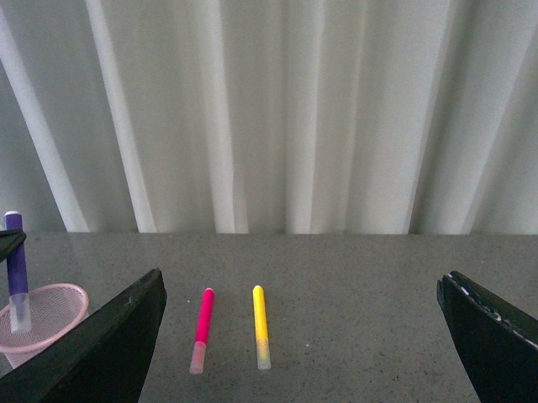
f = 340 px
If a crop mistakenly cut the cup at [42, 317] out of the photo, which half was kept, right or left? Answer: Right.
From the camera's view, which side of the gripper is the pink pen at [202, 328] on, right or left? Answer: Left.
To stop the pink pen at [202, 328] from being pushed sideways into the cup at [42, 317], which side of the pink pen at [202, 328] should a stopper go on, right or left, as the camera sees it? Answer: Left.
